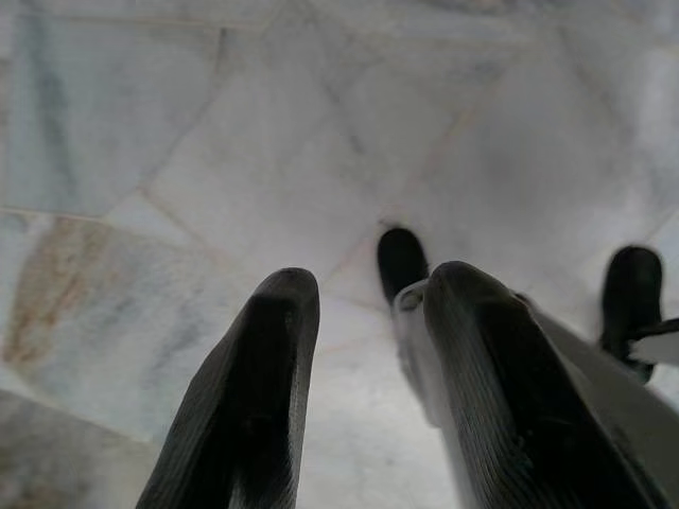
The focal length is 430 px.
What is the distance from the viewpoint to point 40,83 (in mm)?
695

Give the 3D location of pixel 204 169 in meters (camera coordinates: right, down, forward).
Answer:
(-0.213, -0.130, 0.666)

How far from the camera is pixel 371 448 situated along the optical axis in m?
0.66

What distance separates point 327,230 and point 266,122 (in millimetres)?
188

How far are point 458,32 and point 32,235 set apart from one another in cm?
74.6

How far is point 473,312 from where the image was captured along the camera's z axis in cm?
7.4

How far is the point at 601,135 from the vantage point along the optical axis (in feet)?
2.01

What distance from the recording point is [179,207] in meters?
0.67

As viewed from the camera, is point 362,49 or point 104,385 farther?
point 104,385

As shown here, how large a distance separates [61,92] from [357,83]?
47.8 centimetres

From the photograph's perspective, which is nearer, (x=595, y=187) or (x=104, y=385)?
(x=595, y=187)

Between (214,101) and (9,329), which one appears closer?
(214,101)

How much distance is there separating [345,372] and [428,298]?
588 millimetres

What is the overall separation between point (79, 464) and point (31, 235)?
0.40 metres

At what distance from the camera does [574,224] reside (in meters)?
0.62

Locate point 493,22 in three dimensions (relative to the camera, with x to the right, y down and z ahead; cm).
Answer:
(22.0, -33.4, 61.8)

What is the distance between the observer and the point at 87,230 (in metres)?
0.69

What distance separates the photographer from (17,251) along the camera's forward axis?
0.71 meters

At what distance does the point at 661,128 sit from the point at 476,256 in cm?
31.4

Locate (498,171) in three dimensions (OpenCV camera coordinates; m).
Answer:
(0.226, -0.119, 0.623)

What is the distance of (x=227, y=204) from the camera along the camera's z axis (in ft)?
2.18
